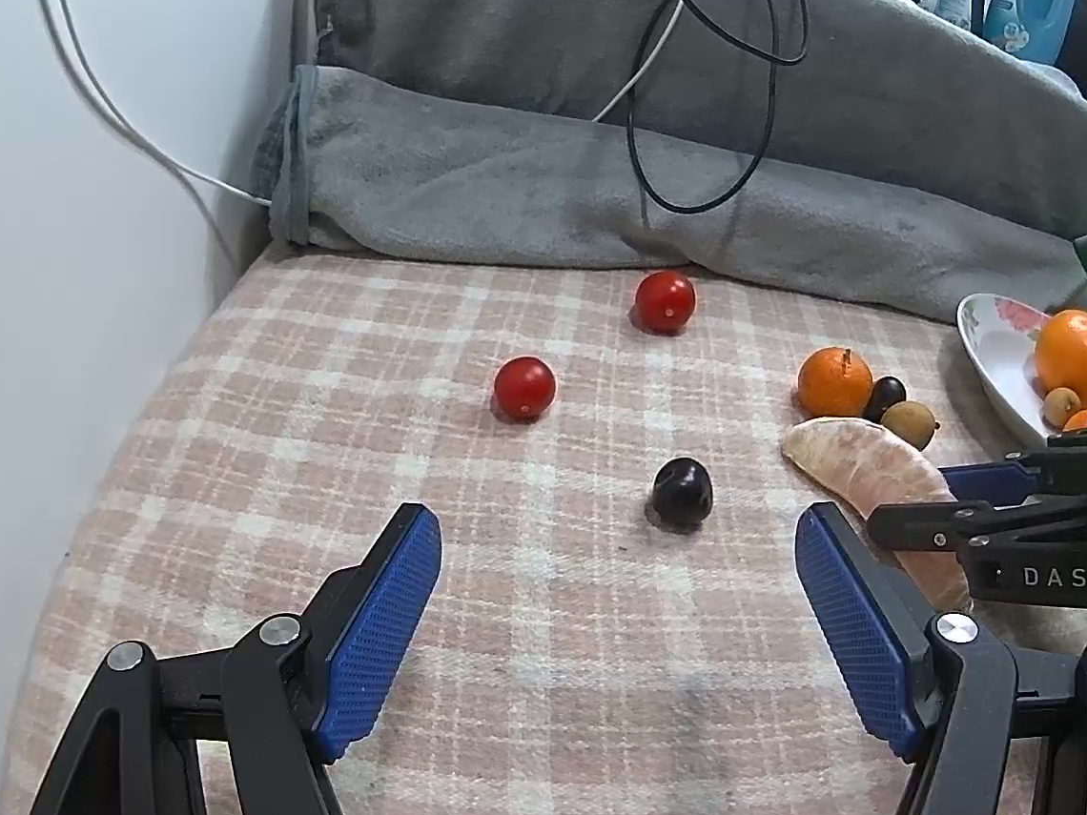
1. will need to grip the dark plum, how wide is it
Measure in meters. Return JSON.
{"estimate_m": 0.023}
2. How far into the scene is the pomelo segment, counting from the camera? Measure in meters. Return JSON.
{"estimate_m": 0.226}
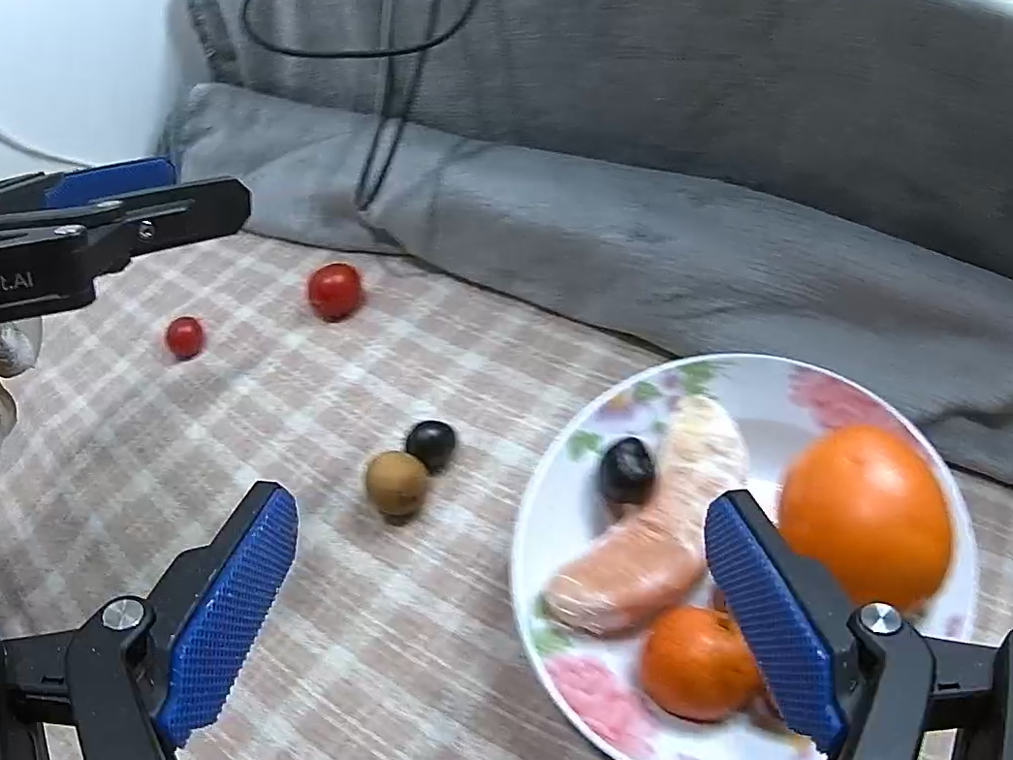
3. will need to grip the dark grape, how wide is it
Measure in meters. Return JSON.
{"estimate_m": 0.022}
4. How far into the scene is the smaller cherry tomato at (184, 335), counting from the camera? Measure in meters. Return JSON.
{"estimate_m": 0.324}
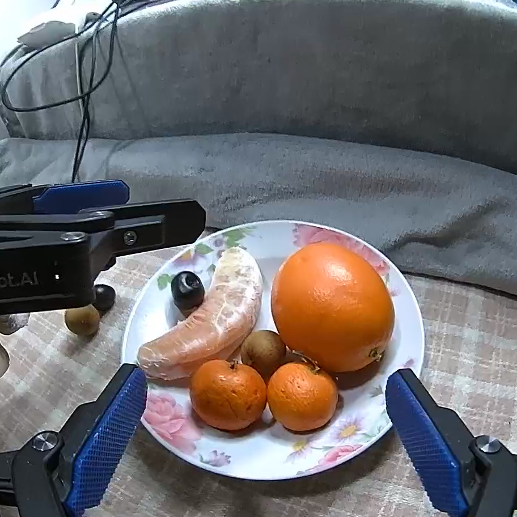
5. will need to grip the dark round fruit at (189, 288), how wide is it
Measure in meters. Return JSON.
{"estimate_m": 0.022}
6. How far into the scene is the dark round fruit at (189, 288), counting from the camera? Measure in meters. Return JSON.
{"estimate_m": 0.218}
